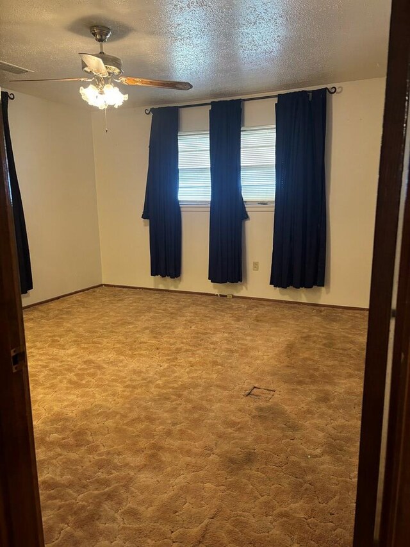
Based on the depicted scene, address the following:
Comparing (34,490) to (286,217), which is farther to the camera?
(286,217)

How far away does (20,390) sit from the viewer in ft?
2.56

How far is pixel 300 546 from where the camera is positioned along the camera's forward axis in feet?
4.63

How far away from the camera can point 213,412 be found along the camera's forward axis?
2.32 m

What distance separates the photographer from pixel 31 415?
83 centimetres

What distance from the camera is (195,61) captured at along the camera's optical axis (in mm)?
3383

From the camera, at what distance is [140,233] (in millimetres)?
5402

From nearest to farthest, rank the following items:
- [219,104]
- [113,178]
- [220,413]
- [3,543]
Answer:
[3,543], [220,413], [219,104], [113,178]

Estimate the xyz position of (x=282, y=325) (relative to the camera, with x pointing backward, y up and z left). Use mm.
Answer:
(-3877, -524, -780)

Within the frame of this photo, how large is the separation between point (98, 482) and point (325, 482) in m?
1.03

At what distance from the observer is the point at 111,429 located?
7.08ft

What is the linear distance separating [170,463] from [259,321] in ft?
7.53

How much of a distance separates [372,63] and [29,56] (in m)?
2.99

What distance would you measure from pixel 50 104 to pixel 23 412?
4799mm

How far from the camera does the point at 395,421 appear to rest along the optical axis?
62 centimetres

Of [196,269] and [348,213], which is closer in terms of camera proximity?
[348,213]

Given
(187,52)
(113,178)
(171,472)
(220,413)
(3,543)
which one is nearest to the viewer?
(3,543)

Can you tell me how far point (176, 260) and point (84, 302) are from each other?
1.29 metres

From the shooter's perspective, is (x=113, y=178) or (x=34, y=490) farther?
(x=113, y=178)

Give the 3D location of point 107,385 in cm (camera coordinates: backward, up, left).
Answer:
(-269, -78, 68)

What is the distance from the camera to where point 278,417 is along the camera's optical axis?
2264 millimetres

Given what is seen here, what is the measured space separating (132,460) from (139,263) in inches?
149

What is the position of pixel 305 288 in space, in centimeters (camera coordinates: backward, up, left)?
(-455, -18, -119)
